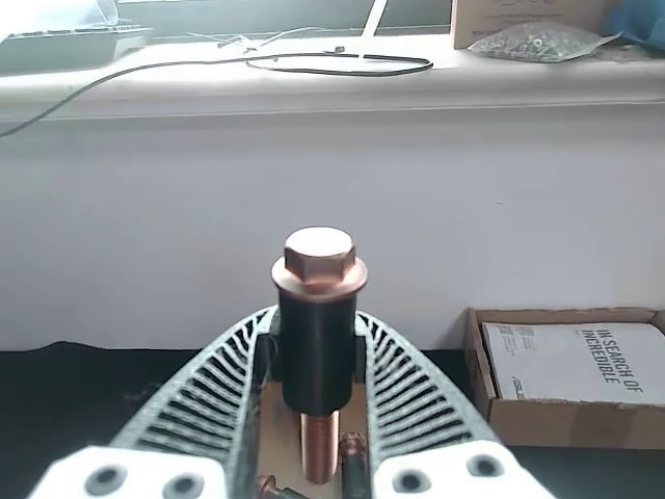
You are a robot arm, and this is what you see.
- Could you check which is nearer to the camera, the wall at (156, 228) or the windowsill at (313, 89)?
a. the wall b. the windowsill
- b
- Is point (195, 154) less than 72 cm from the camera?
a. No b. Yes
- b
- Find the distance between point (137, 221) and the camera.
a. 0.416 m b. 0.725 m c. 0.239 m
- a
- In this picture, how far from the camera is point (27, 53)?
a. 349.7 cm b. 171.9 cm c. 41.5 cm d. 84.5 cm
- c
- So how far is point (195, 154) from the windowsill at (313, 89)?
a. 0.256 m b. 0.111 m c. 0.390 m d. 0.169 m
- b
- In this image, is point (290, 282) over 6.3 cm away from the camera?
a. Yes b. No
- a
